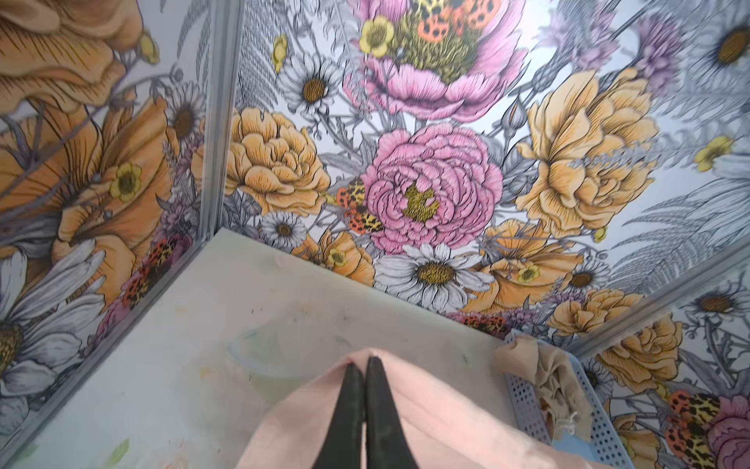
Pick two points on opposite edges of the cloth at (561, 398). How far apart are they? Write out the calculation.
Real size ≈ 30.1 cm
Edge pixels: (515, 341), (590, 434)
Size in the image = sqrt((590 - 515)^2 + (434 - 341)^2) = 119 px
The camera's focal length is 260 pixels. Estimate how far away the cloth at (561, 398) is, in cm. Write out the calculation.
Depth = focal length * real size / size in the image = 260 * 30.1 / 119 = 65.8 cm
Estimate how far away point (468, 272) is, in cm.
75.5
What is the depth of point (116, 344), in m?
0.461
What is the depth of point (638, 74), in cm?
47.8
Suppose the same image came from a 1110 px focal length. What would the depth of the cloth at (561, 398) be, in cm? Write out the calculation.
Depth = focal length * real size / size in the image = 1110 * 30.1 / 119 = 280.8 cm
